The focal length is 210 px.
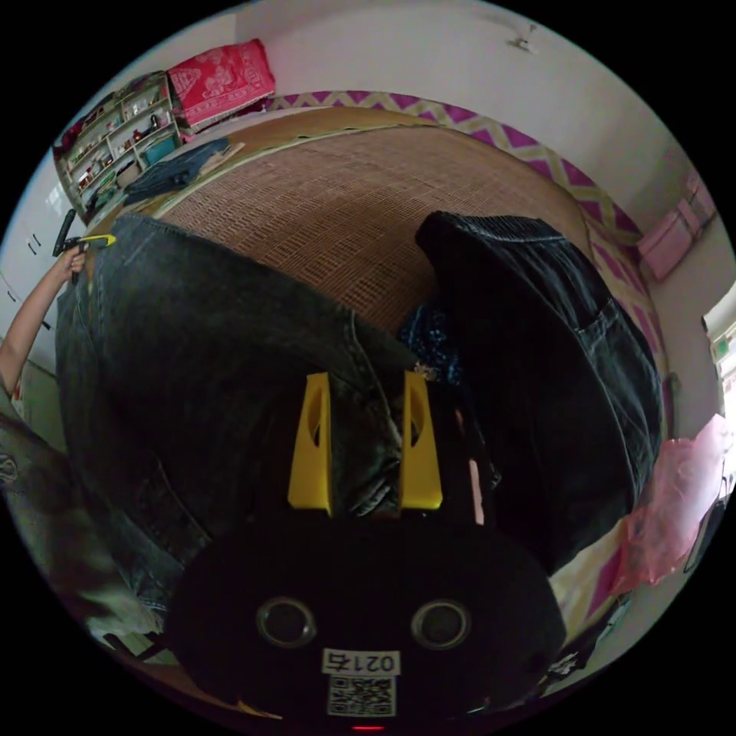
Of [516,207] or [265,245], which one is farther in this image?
[516,207]

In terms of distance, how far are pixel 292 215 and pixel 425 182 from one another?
1.025 feet

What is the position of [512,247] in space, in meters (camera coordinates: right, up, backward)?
(0.152, 0.131, -0.173)

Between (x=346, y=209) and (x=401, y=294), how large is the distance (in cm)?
19.8

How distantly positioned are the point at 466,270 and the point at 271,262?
0.769 feet

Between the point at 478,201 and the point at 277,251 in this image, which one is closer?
the point at 277,251

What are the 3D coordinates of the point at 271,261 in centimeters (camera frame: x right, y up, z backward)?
(-12.6, 14.6, -24.7)

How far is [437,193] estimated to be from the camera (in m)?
0.35

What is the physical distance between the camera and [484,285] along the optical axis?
161mm

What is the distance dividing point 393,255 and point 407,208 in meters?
0.15

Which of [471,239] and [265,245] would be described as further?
[265,245]

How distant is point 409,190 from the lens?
0.34 metres

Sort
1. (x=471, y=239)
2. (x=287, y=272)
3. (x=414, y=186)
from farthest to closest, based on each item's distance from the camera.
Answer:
(x=414, y=186), (x=287, y=272), (x=471, y=239)

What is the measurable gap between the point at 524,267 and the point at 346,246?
0.22 meters

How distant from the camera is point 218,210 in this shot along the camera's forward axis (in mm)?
292

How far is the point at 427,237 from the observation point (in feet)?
0.67

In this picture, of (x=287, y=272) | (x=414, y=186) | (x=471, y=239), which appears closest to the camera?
(x=471, y=239)

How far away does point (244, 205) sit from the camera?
0.969 ft

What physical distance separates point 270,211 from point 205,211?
177 mm

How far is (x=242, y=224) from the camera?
0.28 metres

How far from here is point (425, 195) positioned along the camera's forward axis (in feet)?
1.11

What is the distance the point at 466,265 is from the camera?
6.77 inches

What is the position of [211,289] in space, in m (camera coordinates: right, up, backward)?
(-0.191, 0.102, -0.214)
